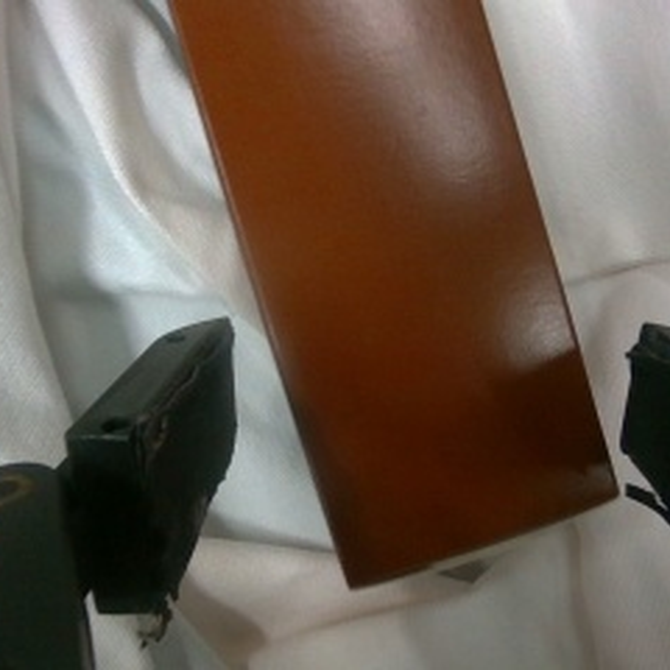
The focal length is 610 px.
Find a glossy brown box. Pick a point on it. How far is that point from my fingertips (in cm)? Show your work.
Where the fingertips would meet: at (418, 369), depth ≈ 11.2 cm
Glossy brown box: at (395, 280), depth ≈ 10.0 cm
Forward = object depth - fingertip depth = 10.0 - 11.2 = -1.2 cm
Right of the fingertips ≈ -0.5 cm
Down from the fingertips ≈ -1.5 cm
Distance = √(forward² + right² + down²) = √((-1.2)² + (-0.5)² + (-1.5)²) = 2.0 cm
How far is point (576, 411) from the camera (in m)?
0.103
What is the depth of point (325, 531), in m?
0.160
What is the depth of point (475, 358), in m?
0.102
